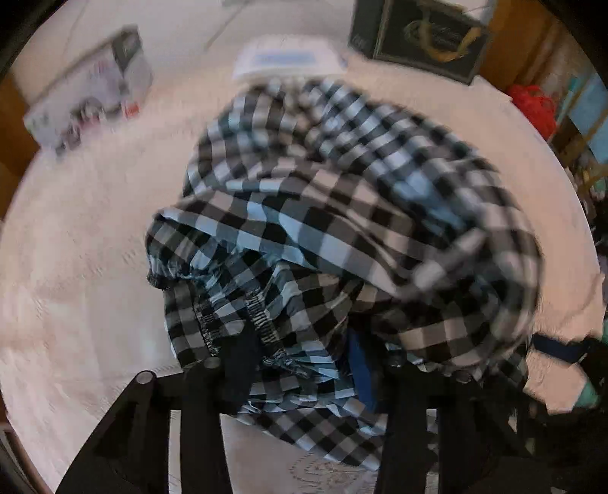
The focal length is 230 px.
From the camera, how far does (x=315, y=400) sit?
11.0 centimetres

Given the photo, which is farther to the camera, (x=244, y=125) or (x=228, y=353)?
(x=244, y=125)

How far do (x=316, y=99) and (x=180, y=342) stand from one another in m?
0.188

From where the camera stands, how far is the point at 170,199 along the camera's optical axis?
18.2 cm

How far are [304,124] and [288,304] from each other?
12.1 centimetres

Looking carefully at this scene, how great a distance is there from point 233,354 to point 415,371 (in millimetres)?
64

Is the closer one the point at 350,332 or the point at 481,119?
the point at 350,332

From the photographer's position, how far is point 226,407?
0.197 ft

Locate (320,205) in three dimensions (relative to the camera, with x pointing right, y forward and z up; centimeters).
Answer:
(0.7, 9.1, 2.1)

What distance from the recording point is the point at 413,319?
3.60 inches

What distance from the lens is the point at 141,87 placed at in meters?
0.223

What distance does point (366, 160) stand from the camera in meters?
0.124

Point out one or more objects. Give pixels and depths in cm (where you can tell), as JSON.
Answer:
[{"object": "black-and-white checked garment", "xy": [342, 212], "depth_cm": 9.4}, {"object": "lace tablecloth", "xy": [76, 247]}]

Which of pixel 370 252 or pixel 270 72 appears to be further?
pixel 270 72

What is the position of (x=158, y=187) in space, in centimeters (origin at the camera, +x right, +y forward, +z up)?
(-13.7, 18.6, 6.6)

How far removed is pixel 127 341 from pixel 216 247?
128 millimetres

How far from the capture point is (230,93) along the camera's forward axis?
234 millimetres

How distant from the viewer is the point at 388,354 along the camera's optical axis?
0.076m
